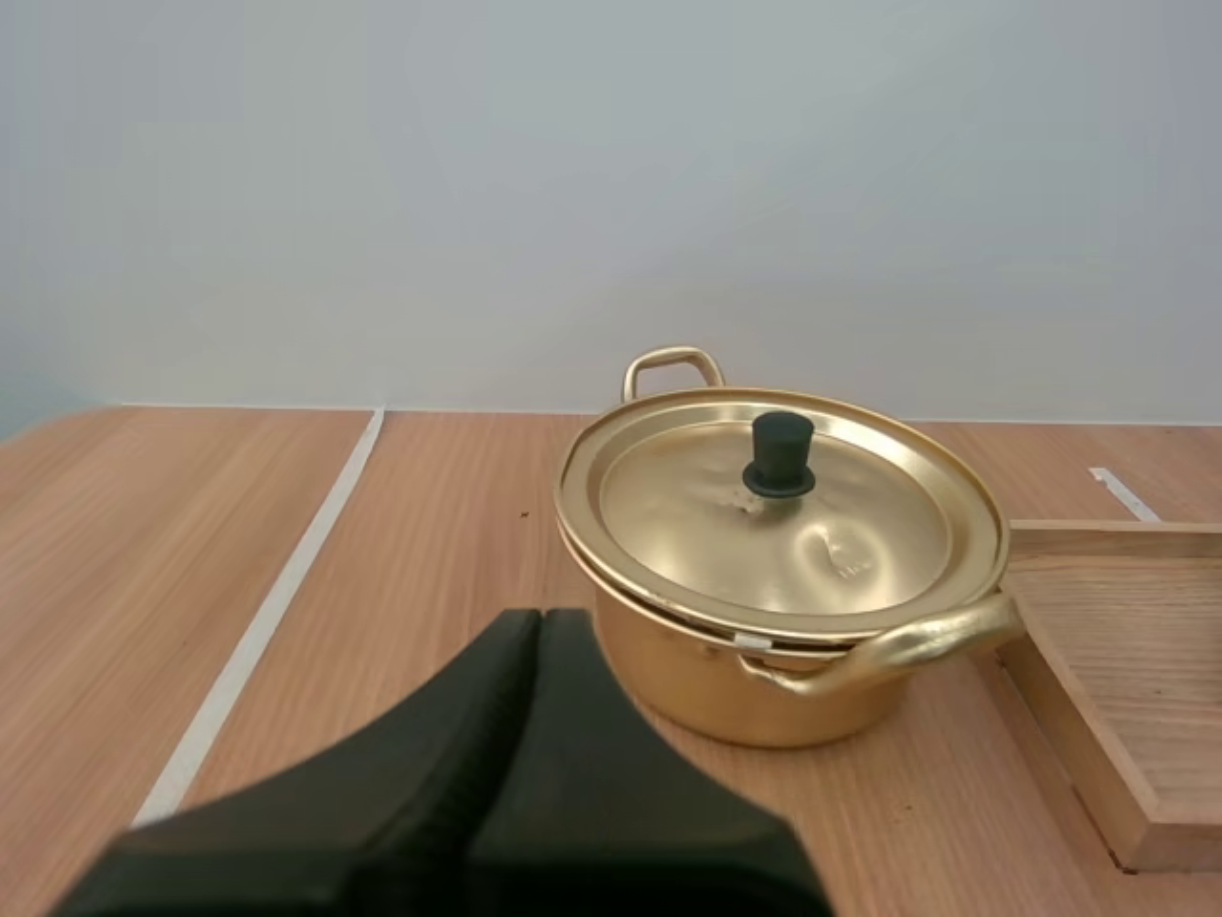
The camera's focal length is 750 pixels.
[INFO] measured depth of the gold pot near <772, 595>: 0.24 meters
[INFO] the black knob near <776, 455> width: 0.02 meters
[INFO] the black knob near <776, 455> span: 0.03 meters
